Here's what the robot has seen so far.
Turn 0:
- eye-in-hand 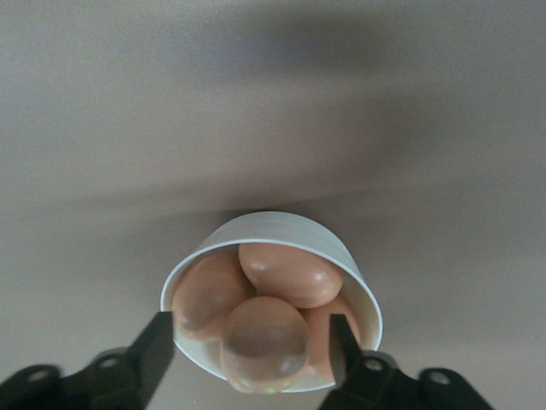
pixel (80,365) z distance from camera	0.305 m
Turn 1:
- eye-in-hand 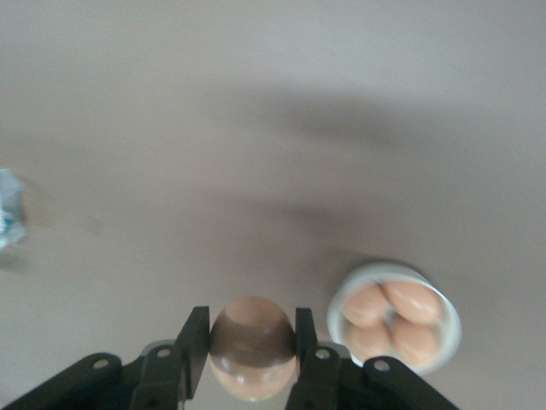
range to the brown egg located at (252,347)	0.143 m
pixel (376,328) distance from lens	0.336 m
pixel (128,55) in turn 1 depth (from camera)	0.332 m
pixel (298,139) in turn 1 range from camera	0.326 m
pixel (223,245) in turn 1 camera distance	0.385 m
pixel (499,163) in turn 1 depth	0.297 m
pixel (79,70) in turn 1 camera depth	0.348 m
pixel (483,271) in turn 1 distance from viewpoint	0.334 m
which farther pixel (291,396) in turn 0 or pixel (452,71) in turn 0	pixel (291,396) in turn 0
